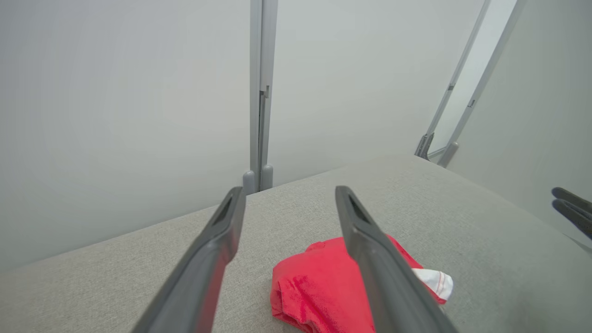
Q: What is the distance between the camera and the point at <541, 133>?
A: Roughly 82.8 cm.
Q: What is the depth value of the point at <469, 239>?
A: Roughly 39.5 cm.
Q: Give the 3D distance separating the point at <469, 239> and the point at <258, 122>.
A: Roughly 55.9 cm.
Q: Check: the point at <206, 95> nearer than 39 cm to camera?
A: No.
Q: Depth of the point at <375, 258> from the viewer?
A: Roughly 6.8 cm.
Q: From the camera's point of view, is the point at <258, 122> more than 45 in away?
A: No.
